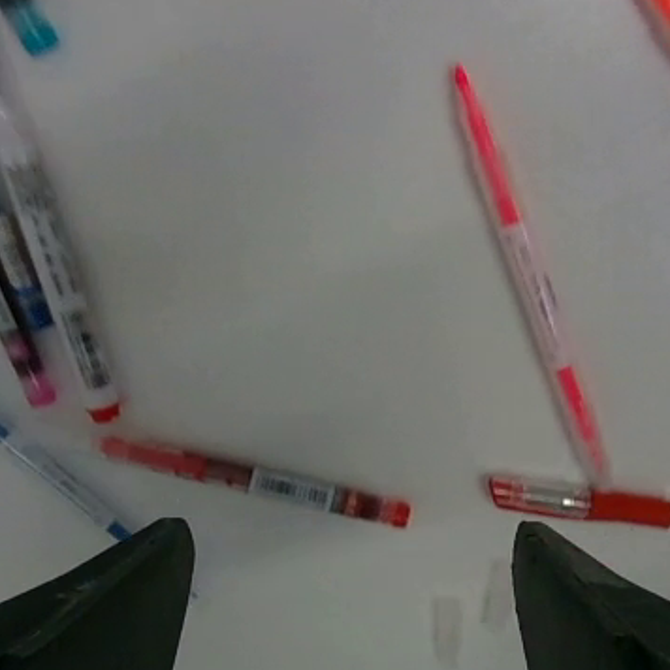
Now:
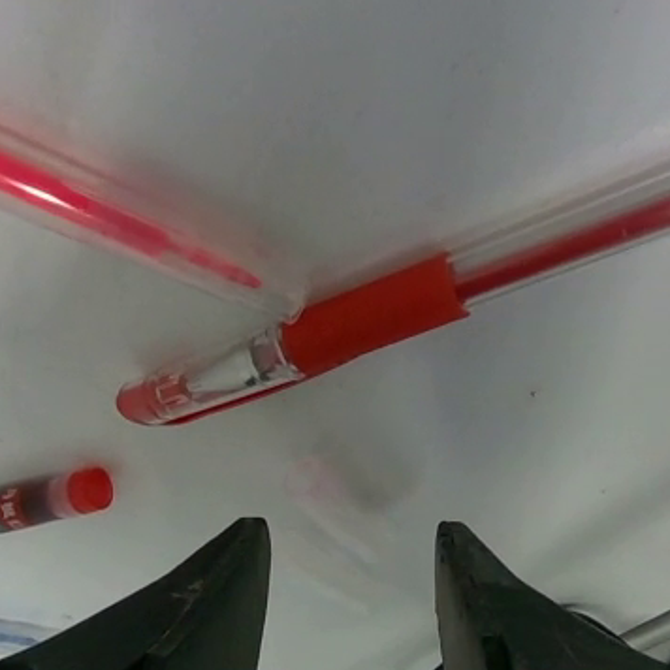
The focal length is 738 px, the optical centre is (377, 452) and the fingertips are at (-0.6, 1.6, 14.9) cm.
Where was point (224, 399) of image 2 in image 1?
[539, 509]
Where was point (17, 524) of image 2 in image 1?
[350, 512]
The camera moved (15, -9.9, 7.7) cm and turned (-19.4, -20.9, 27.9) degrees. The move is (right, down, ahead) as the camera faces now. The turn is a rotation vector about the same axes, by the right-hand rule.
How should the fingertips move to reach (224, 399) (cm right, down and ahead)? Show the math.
In image 1: (539, 509)
Lens distortion: small
With the camera's turn undone = (539, 509) rotated by (19.4, 20.9, -27.9) degrees = (813, 70)
Parallax in x = 813 - 224 = 589 px
Pixels from centre = 813 - 377 = 436 px
Depth = (focal length · move right - pixels from centre · move ahead) / parallax = (738 · 15 - 436 · 7.7) / 589 = (11070 - 3357.2) / 589 = 7712.8 / 589 = 13.1 cm
Right of the camera = (x - centre x) · depth / focal length = (224 - 377) · 13.1 / 738 = -2.7 cm
Down from the camera = (y - centre y) · depth / focal length = (399 - 452) · 13.1 / 738 = -0.9 cm
Offset = (right, down, depth) - fingertips = (-2.7, -0.9, 13.1) - (-0.6, 1.6, 14.9) = (-2.1, -2.5, -1.8) cm
If I closed now, would that point be between the fingertips? no
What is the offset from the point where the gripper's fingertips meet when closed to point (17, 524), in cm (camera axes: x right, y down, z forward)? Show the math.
In image 1: (350, 512)
Lens distortion: small
With the camera's turn undone = (350, 512) rotated by (19.4, 20.9, -27.9) degrees = (593, 198)
Parallax in x = 593 - 17 = 576 px
Pixels from centre = 593 - 377 = 216 px
Depth = (focal length · move right - pixels from centre · move ahead) / parallax = (738 · 15 - 216 · 7.7) / 576 = (11070 - 1663.2) / 576 = 9406.8 / 576 = 16.3 cm
Right of the camera = (x - centre x) · depth / focal length = (17 - 377) · 16.3 / 738 = -8.0 cm
Down from the camera = (y - centre y) · depth / focal length = (524 - 452) · 16.3 / 738 = 1.6 cm
Offset = (right, down, depth) - fingertips = (-8.0, 1.6, 16.3) - (-0.6, 1.6, 14.9) = (-7.4, 0.0, 1.4) cm
If I closed now, would that point be between the fingertips? no
